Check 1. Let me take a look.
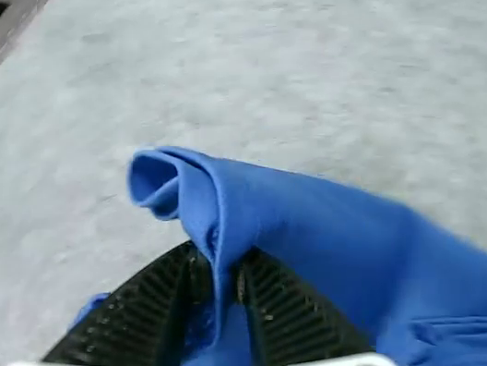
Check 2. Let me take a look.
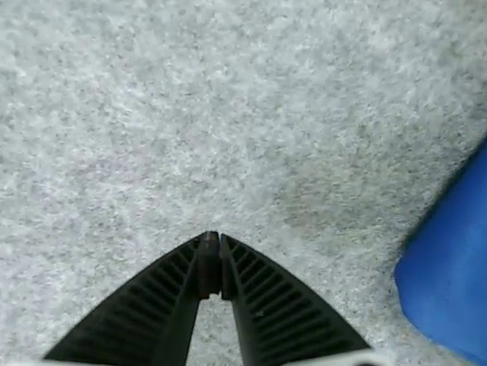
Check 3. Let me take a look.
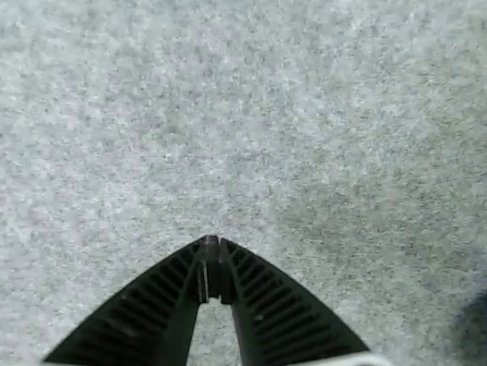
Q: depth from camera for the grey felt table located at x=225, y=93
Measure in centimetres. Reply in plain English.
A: It's 16.4 centimeters away.
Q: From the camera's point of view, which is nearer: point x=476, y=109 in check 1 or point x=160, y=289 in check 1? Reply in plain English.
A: The closer one is point x=160, y=289 in check 1.
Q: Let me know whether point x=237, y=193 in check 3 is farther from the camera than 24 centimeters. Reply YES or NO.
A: NO
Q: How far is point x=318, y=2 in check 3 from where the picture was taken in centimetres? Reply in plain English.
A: 15.4 centimeters from the camera.
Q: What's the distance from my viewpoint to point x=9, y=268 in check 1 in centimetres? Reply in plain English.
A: The depth is 28.3 centimeters.
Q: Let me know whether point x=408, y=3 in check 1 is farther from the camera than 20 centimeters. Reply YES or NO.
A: YES
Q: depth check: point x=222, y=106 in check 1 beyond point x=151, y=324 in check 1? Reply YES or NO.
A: YES
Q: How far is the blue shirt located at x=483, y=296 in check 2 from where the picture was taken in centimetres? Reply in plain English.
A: 13.8 centimeters.
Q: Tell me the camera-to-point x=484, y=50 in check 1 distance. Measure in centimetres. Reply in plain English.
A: The camera is 27.0 centimeters from point x=484, y=50 in check 1.
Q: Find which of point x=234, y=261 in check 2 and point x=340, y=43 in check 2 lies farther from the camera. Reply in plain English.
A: Point x=340, y=43 in check 2 is more distant.
